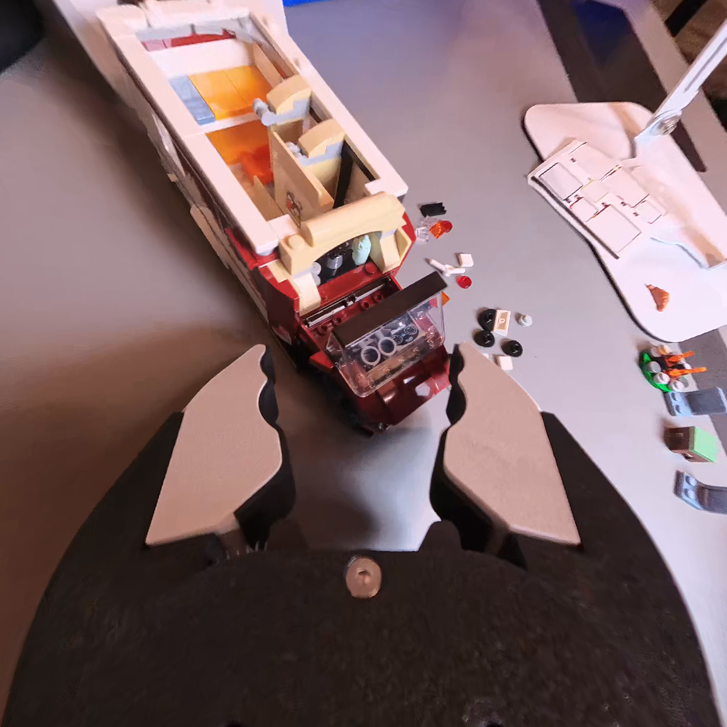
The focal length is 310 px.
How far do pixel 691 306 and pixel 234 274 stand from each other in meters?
0.321

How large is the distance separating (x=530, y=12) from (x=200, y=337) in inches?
18.31

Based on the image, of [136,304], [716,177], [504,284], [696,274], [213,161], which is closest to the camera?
[213,161]

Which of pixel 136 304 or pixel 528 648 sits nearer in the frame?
pixel 528 648

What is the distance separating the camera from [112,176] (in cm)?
16.4

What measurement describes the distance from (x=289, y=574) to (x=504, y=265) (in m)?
0.215

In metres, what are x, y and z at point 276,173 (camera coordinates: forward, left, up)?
(0.121, 0.034, 0.075)

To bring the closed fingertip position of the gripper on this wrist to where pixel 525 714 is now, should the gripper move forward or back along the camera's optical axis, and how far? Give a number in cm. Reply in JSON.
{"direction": "back", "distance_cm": 10.7}

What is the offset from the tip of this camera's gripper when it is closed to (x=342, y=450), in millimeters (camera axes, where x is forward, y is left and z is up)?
(4, 10, -51)

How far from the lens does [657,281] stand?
0.751ft

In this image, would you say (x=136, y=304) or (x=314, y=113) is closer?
(x=314, y=113)

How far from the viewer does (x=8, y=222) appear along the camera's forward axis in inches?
5.73

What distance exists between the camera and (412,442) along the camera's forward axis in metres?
0.157

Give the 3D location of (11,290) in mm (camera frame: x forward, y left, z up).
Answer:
(137, 158, 33)

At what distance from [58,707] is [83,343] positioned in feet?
0.461

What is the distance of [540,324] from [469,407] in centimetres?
14.3

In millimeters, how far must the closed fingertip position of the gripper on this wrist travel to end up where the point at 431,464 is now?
70

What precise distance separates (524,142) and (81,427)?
0.350m

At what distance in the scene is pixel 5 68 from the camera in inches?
6.59

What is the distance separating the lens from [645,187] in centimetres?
24.5

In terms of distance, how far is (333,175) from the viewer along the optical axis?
0.121 meters

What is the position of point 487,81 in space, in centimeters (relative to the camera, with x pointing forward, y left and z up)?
(26.5, -10.8, 24.5)

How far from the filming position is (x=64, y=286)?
0.468ft

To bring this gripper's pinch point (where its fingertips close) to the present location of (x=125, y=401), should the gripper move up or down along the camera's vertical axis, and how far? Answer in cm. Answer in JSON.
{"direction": "down", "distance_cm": 2.5}

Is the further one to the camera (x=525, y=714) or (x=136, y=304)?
(x=136, y=304)

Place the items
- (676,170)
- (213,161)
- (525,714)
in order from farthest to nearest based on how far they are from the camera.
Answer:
(676,170) > (213,161) > (525,714)

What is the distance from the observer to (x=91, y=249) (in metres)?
0.150
